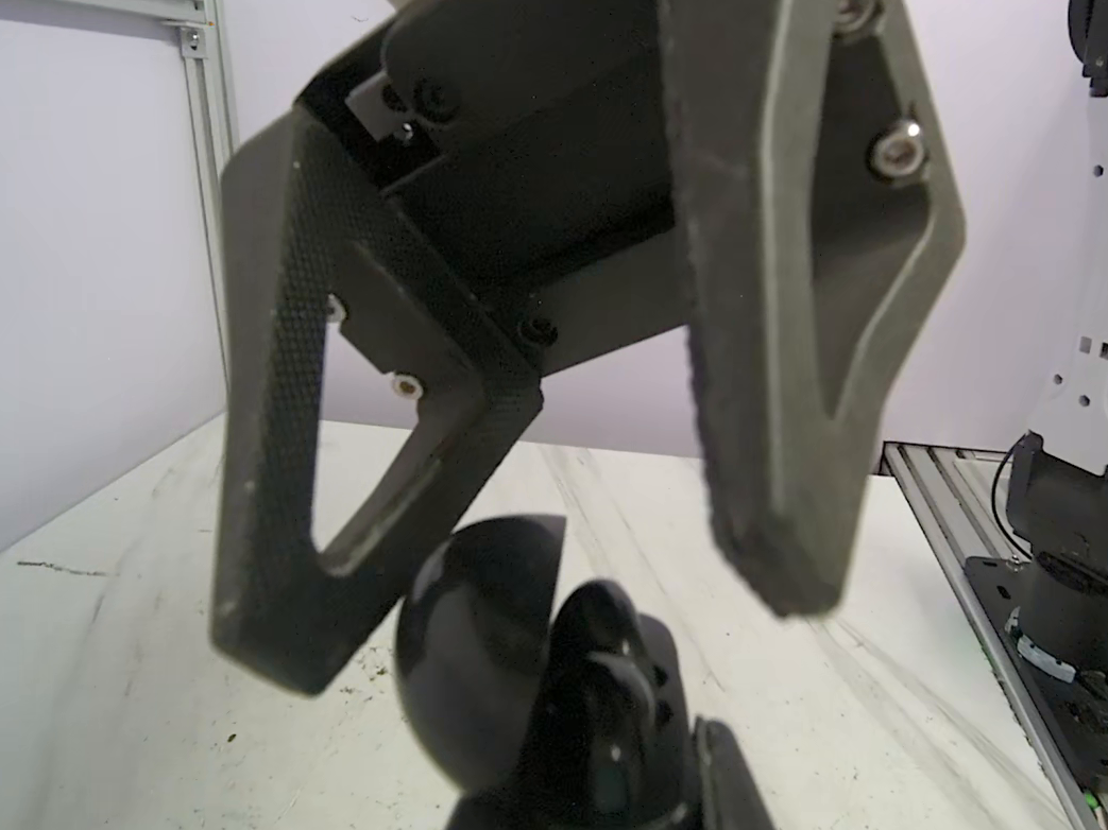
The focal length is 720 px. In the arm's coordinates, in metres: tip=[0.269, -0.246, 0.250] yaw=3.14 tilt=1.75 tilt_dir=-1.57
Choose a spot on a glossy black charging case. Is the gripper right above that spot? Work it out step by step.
Glossy black charging case: pixel (604, 725)
Going straight down, the gripper lands at: (615, 764)
Offset right in the image: about -0.002 m
Offset up in the image: about -0.012 m (measured in the arm's xy plane; from this camera angle, the point appears above the landing spot)
Image right, in the arm's axes = (cos(yaw), sin(yaw)) = (cos(3.14), sin(3.14)) = (-1.000, 0.002)
Image up, in the arm's axes = (-sin(yaw), cos(yaw)) = (-0.002, -1.000)
Move = offset right * image right + offset up * image up = -0.002 * (-1.000, 0.002) + (-0.012) * (-0.002, -1.000) = (0.002, 0.012) m
Goal = tip + move = (0.269, -0.246) + (0.002, 0.012) = (0.271, -0.234) m
Length of the move = sqrt(0.002^2 + 0.012^2) = 0.012 m
Lined up (within 0.02 m)? 0.012 < 0.02, so yes
